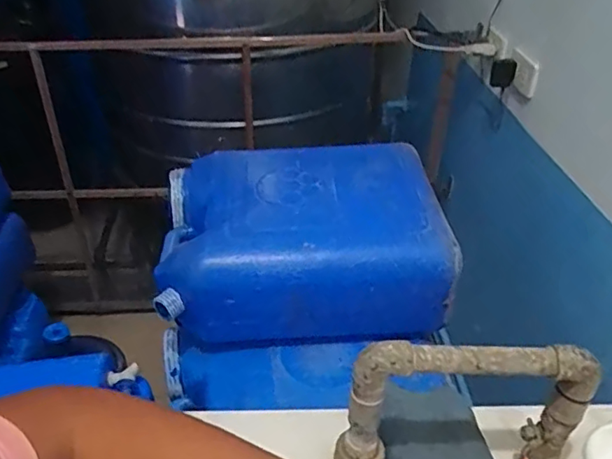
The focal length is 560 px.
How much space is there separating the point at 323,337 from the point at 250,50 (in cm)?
95.8

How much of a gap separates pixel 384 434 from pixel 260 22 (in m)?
1.292

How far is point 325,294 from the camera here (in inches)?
29.82

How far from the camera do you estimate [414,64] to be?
2170 mm

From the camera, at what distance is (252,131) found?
167.1 cm

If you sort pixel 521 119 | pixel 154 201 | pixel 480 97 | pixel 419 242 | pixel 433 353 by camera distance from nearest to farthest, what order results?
1. pixel 433 353
2. pixel 419 242
3. pixel 521 119
4. pixel 480 97
5. pixel 154 201

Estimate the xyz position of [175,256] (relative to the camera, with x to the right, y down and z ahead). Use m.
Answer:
(-0.178, 0.037, 0.753)

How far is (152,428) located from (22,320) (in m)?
1.255

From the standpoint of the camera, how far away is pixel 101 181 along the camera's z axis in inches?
67.70

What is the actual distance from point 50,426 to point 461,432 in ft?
1.304

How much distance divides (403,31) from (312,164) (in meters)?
0.770

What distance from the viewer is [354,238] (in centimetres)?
77.0

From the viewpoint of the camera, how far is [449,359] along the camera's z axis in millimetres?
439

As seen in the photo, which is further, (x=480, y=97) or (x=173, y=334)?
(x=480, y=97)

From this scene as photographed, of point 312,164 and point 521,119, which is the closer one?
point 312,164

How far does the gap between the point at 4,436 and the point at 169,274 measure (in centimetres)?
47.1

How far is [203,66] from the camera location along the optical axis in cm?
157.0

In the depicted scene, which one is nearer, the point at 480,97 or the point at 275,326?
the point at 275,326

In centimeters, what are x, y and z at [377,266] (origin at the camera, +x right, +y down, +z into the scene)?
(9.4, 4.9, 74.5)

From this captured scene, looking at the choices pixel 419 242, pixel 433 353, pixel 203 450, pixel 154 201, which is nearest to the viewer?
pixel 203 450

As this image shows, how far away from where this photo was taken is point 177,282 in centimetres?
74.5

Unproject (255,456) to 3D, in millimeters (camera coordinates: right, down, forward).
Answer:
(-33, 147, 361)

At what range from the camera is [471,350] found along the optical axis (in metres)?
0.443
